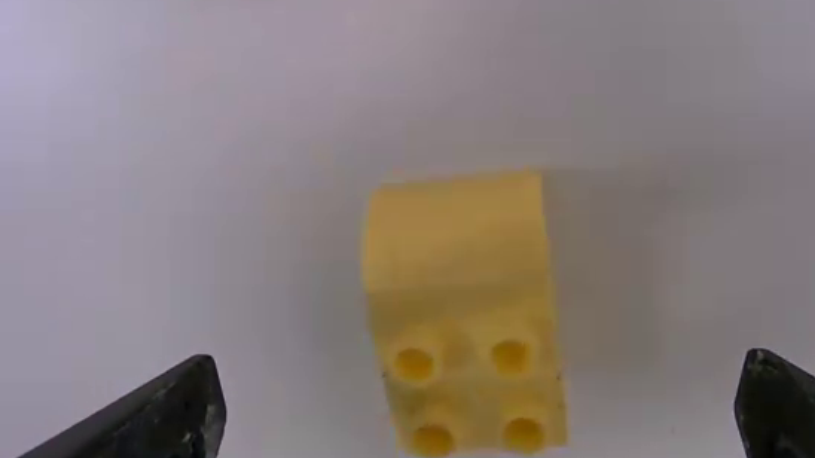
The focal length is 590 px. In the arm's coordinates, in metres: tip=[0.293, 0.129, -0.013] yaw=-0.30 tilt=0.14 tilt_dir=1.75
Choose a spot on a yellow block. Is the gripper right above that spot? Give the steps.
Yellow block: at (457, 275)
Where the gripper would land: (482, 378)
Gap right in the image: about -0.004 m
Gap up in the image: about 0.017 m
Image right, in the arm's axes = (cos(yaw), sin(yaw)) = (cos(-0.30), sin(-0.30)) = (0.955, -0.296)
Image up, in the arm's axes = (-sin(yaw), cos(yaw)) = (0.296, 0.955)
Move = gap right * image right + gap up * image up = -0.004 * (0.955, -0.296) + 0.017 * (0.296, 0.955) = (0.001, 0.017) m
Goal = tip + move = (0.293, 0.129) + (0.001, 0.017) = (0.294, 0.146) m
Distance to move = sqrt(0.001^2 + 0.017^2) = 0.017 m
Lined up (within 0.02 m)? 0.017 < 0.02, so yes
